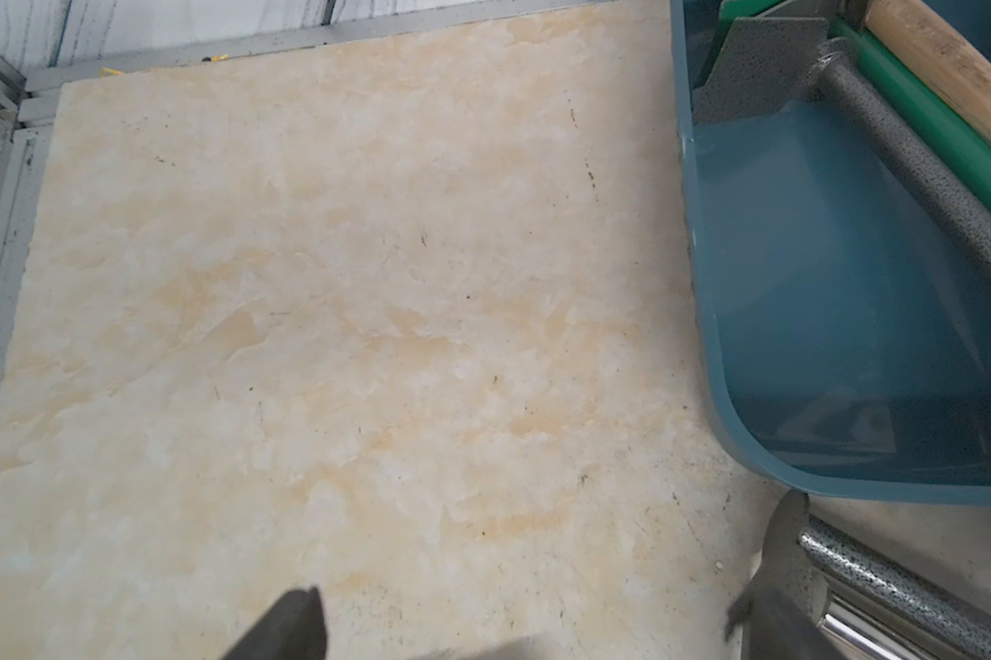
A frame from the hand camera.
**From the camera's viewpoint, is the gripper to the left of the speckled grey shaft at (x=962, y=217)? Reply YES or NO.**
YES

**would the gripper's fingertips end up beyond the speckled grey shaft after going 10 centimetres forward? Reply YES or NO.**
NO

